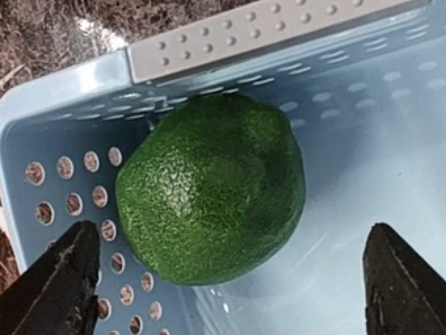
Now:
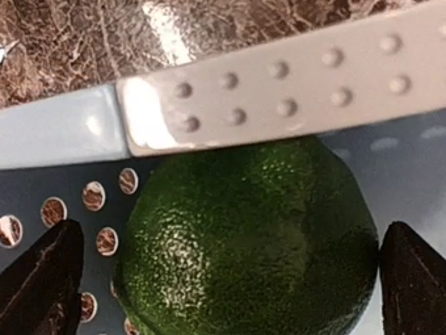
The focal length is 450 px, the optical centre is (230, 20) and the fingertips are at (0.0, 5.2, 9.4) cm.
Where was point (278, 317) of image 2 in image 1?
[235, 216]
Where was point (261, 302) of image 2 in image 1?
[227, 203]
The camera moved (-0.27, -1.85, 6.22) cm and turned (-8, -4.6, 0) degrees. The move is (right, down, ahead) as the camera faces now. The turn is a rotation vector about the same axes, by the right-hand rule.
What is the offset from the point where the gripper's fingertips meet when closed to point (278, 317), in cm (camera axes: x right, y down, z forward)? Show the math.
Match in image 1: (235, 216)
Lens distortion: too large to triangulate
Depth: about 7.4 cm
Right of the camera: about 0.9 cm
Down from the camera: about 5.7 cm
Offset = (right, down, depth) - fingertips = (0.9, 5.7, 7.4) - (0.0, 5.2, 9.4) = (0.9, 0.5, -2.0) cm
Between the fingers? yes
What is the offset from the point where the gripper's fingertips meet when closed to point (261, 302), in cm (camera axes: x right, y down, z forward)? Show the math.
Match in image 1: (227, 203)
Lens distortion: too large to triangulate
Depth: about 7.4 cm
Right of the camera: about 0.6 cm
Down from the camera: about 5.3 cm
Offset = (right, down, depth) - fingertips = (0.6, 5.3, 7.4) - (0.0, 5.2, 9.4) = (0.6, 0.1, -2.0) cm
Between the fingers? yes
